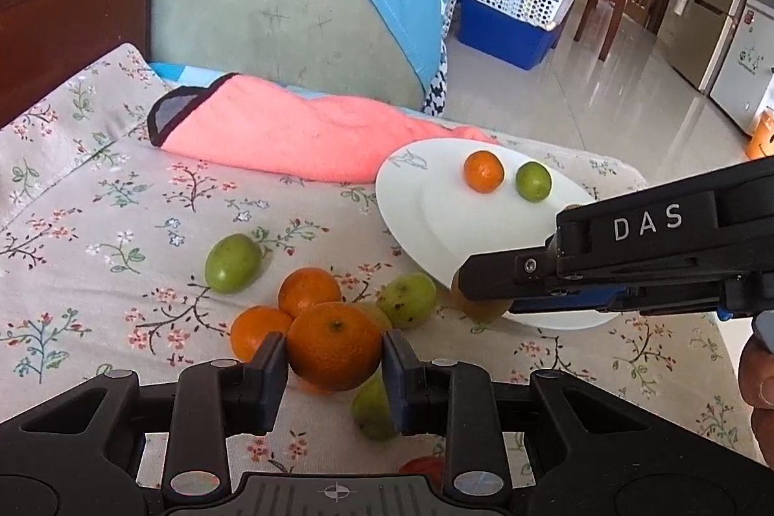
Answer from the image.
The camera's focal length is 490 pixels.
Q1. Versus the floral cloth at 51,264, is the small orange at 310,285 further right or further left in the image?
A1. right

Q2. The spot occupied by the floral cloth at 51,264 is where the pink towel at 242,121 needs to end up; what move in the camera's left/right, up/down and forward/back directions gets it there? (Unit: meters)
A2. left 0.096 m, then down 0.103 m, then back 0.109 m

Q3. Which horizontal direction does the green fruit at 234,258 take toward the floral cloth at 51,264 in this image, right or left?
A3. left

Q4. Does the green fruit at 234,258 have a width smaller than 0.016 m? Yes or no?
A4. no

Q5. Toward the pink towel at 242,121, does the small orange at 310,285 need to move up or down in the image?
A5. up

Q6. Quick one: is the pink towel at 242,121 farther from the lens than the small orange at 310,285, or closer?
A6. farther

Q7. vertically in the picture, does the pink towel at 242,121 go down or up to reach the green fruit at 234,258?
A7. down

